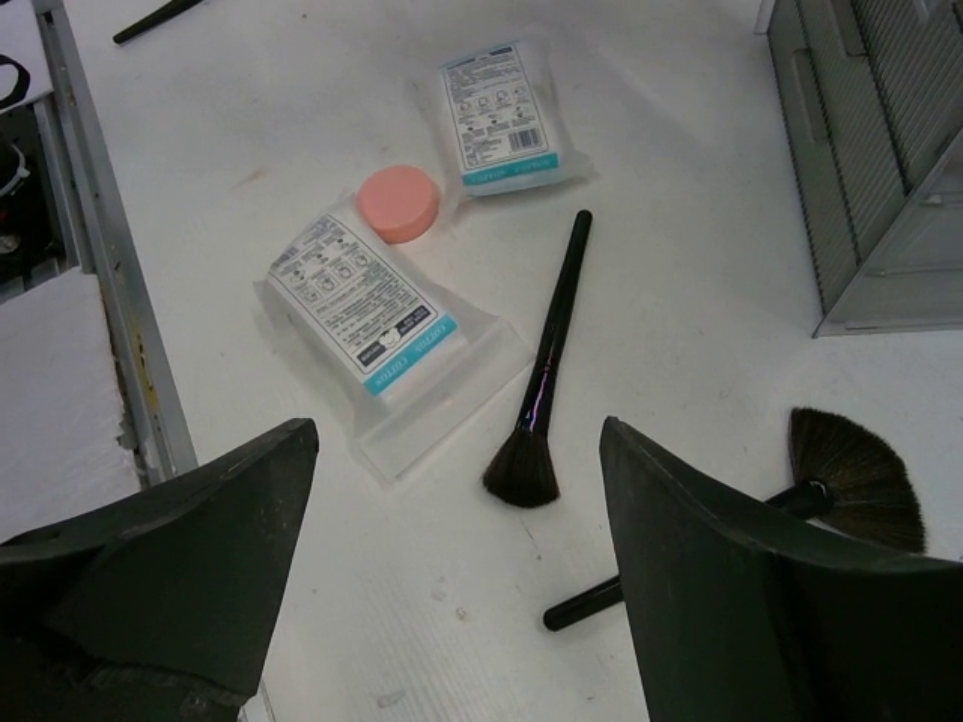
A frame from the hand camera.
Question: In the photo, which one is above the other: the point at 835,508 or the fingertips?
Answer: In the photo, the fingertips are above the point at 835,508.

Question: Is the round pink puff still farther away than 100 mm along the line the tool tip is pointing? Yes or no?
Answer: yes

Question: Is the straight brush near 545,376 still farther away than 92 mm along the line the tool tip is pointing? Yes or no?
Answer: yes

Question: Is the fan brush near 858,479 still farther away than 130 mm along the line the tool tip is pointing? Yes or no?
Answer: no

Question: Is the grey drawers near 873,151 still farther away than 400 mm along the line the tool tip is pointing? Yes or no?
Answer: no

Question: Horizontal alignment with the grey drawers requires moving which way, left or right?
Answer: From what I can see, right.

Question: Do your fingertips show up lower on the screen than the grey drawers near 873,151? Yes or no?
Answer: Yes.

